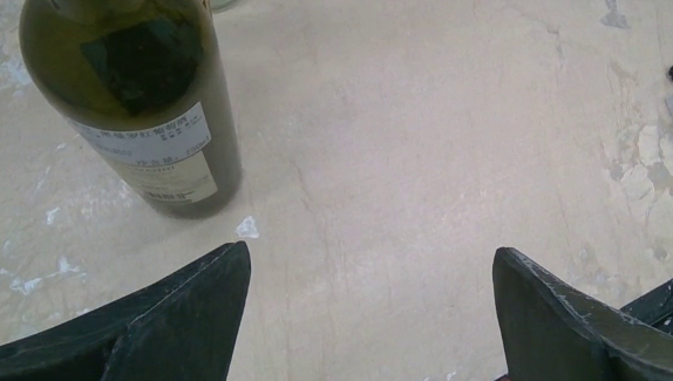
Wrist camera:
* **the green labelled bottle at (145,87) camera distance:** 8.1 in
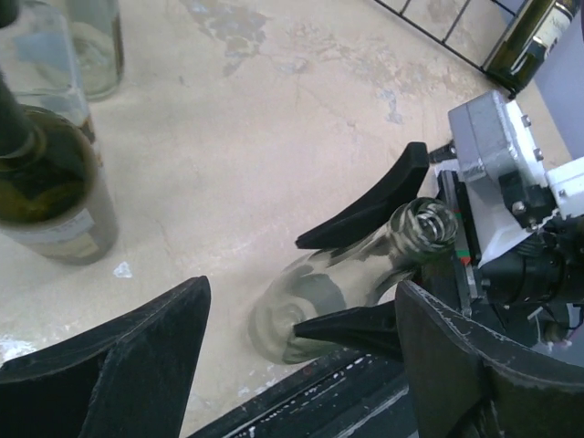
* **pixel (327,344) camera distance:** 11.9 in
